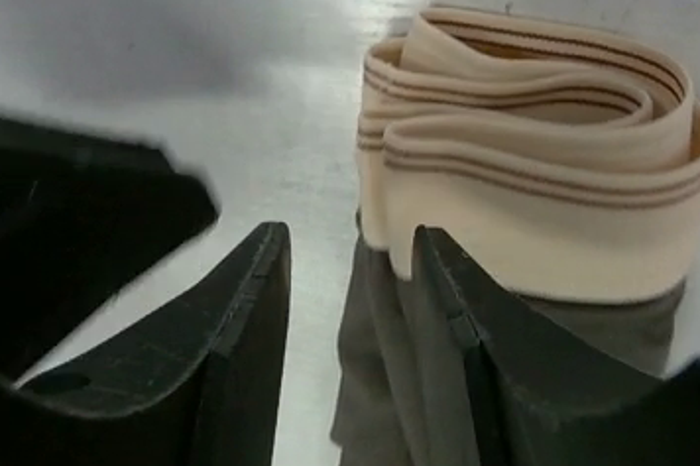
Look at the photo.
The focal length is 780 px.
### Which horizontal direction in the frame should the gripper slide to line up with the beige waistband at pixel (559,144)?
right

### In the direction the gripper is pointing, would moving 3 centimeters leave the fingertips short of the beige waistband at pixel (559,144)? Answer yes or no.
no

